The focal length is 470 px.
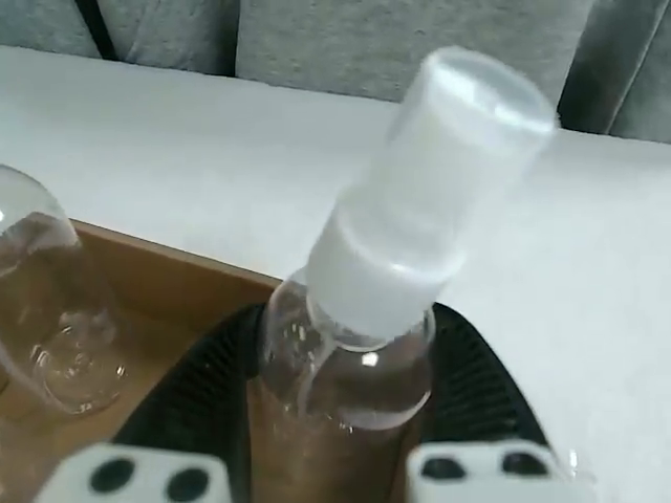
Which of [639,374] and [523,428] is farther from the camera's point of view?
[639,374]

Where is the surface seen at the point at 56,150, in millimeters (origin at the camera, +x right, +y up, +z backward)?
(-175, 62, -289)

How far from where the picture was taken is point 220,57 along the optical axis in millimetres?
355

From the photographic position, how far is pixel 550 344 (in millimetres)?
216

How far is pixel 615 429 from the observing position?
0.19 m

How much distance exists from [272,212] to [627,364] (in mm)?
193

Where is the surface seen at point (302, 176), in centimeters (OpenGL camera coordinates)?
(-2.6, 4.6, -29.1)

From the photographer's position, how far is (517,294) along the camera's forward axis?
232mm

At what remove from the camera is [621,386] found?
0.677ft

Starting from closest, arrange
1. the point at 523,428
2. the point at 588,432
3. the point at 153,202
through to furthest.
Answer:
the point at 523,428, the point at 588,432, the point at 153,202

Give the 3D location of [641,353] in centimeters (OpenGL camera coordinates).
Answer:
(13.7, -4.7, -21.8)

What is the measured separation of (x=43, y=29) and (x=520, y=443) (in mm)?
405

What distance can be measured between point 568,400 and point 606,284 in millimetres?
74

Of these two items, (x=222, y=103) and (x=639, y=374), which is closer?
(x=639, y=374)

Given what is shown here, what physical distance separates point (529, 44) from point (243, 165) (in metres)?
0.19

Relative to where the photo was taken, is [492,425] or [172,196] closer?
[492,425]

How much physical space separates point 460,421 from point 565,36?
0.943 feet

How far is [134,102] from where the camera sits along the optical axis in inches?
12.56

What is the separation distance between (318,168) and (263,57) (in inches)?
4.05

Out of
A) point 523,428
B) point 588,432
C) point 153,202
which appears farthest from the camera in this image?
point 153,202

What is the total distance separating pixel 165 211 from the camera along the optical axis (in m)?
0.26

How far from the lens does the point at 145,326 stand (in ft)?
0.68

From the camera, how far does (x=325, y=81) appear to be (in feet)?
1.11
